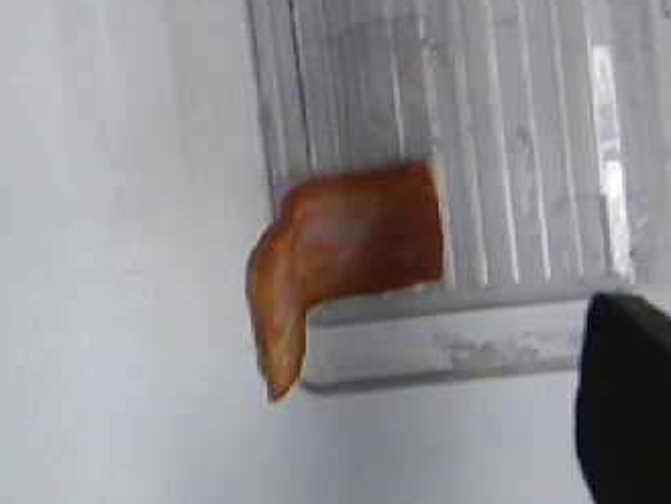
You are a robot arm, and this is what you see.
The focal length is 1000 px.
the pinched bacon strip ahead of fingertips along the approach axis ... 20.5 centimeters
